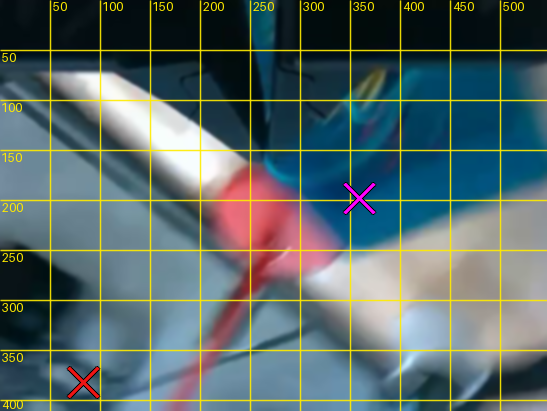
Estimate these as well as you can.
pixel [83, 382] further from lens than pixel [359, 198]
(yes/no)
yes
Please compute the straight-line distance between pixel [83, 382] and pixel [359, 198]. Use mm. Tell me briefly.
Just about 2156 millimetres.
